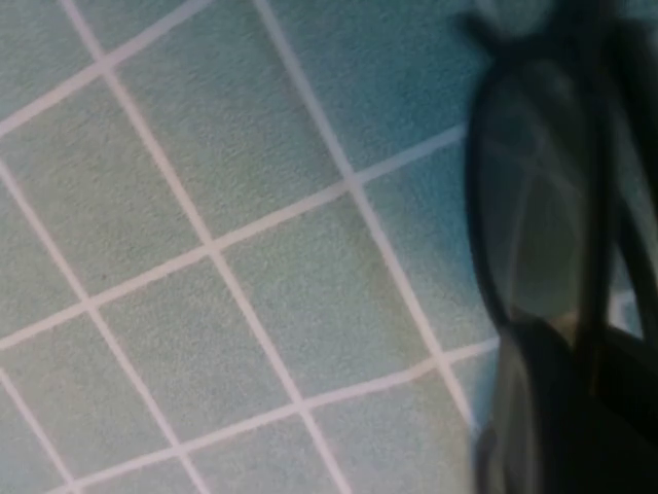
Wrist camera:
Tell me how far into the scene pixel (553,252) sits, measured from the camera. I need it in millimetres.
143 millimetres.
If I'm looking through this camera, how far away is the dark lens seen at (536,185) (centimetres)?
13.9 centimetres.
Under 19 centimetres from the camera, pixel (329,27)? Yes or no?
Yes.
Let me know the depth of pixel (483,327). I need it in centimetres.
15.3 centimetres.
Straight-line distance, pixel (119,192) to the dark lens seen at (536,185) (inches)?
4.0 inches.
